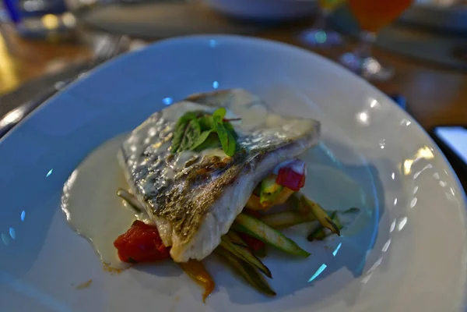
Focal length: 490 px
### How wide is the grilled fish fillet where the fingers would close on it?
0.076m

### How wide is the diced vegetable located at x=267, y=235 where the fingers would close on it?
0.009m

